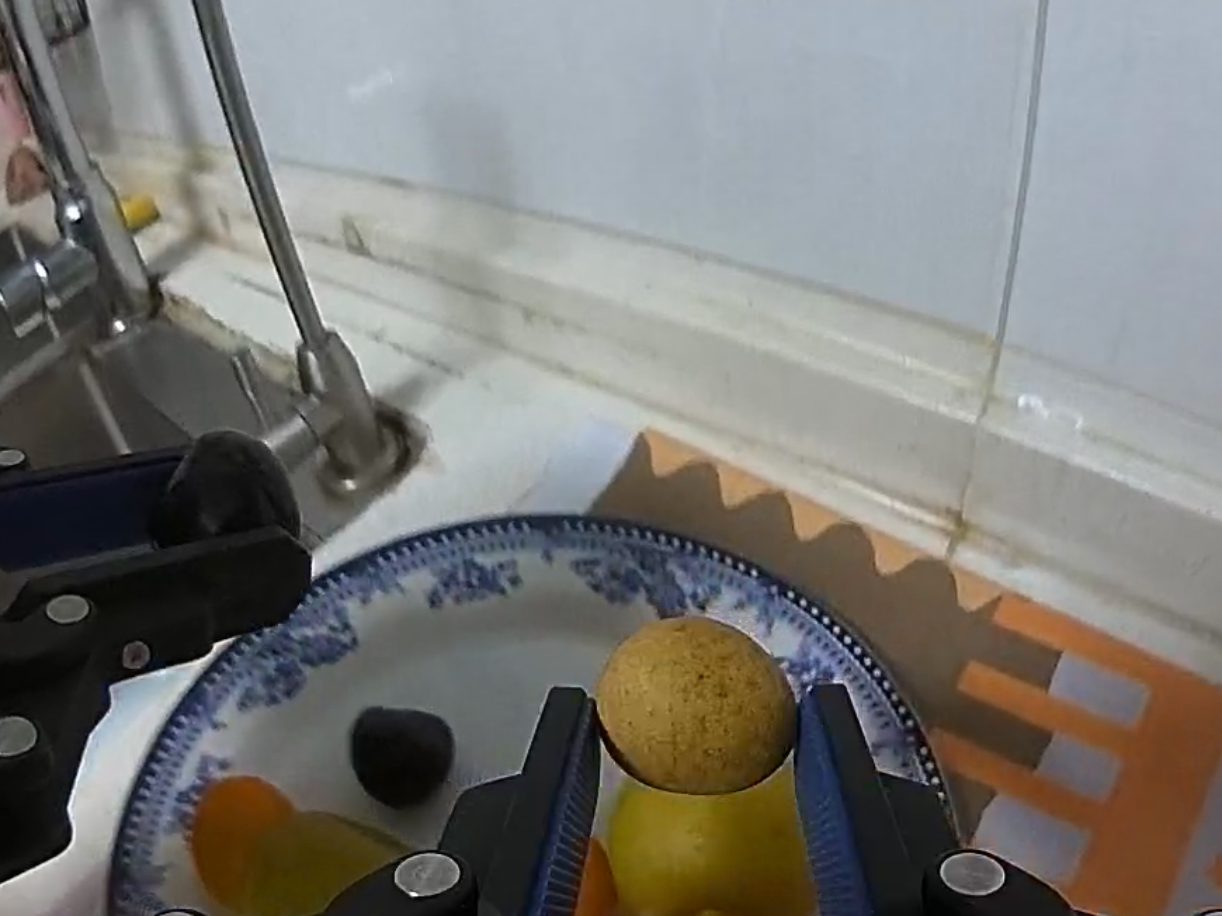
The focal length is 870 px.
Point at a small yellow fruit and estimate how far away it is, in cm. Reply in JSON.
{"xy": [694, 705], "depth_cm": 10.9}
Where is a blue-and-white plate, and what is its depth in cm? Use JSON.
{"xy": [475, 617], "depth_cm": 24.7}
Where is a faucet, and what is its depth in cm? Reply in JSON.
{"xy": [358, 446], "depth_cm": 32.2}
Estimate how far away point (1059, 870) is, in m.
0.18
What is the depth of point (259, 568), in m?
0.14
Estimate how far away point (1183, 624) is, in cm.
23.4
